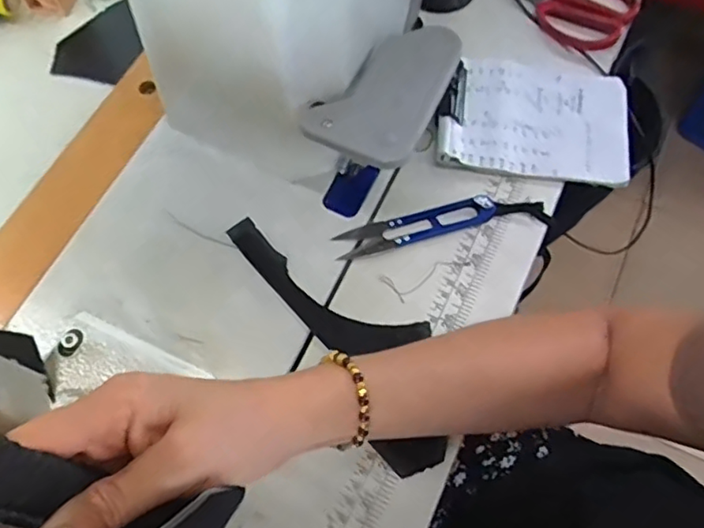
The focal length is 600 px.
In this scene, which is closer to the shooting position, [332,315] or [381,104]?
[381,104]

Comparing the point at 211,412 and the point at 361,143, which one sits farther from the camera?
the point at 361,143

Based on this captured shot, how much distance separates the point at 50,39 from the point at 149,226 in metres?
0.251

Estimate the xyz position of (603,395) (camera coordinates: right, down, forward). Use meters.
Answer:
(0.143, 0.075, 0.337)

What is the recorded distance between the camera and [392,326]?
1.355ft

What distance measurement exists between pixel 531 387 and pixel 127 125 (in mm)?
373

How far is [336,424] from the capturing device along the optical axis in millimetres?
276

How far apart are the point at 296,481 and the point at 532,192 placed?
0.883 feet

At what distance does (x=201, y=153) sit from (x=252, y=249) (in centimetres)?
8.8

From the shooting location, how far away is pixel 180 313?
16.16 inches

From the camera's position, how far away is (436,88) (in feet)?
1.193

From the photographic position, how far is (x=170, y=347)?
0.400m

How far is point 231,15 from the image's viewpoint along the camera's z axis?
1.071 feet

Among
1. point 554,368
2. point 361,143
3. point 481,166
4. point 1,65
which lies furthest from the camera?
point 1,65

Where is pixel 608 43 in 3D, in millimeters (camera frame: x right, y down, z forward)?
(230, -197, 538)

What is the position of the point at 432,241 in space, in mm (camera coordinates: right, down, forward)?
(59, -16, 436)

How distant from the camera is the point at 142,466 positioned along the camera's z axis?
21.7cm

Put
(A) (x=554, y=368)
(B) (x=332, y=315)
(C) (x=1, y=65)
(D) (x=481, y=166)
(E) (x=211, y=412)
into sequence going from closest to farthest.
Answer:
(E) (x=211, y=412)
(A) (x=554, y=368)
(B) (x=332, y=315)
(D) (x=481, y=166)
(C) (x=1, y=65)

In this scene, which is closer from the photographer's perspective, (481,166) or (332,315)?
(332,315)

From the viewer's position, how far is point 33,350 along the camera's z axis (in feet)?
1.212

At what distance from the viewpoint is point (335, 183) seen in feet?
1.503

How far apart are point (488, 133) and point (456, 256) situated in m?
0.109

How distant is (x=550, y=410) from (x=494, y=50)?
350 millimetres
